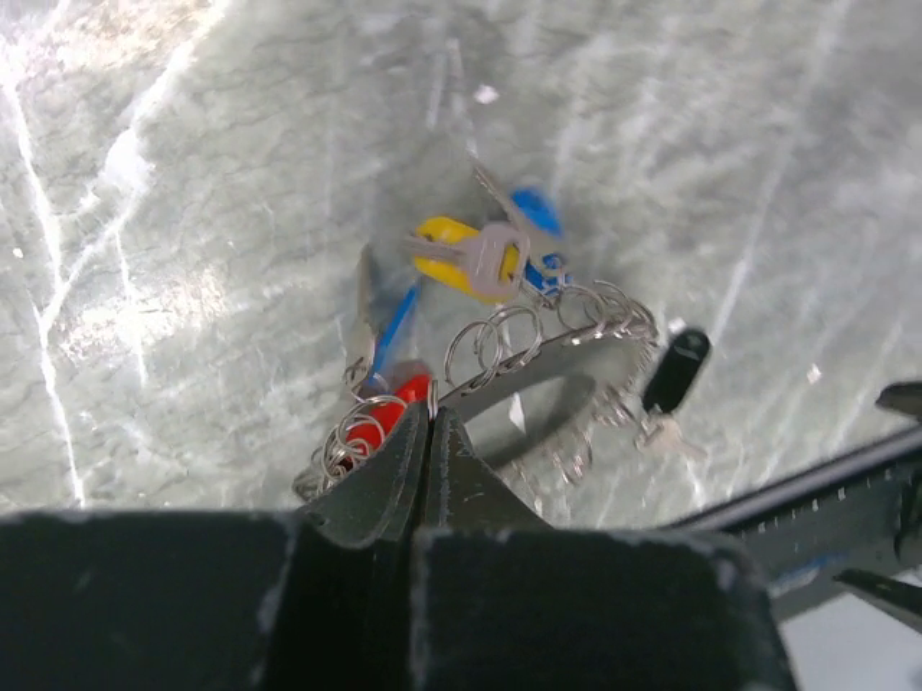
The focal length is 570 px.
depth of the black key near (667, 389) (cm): 28.2
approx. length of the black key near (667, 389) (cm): 4.6
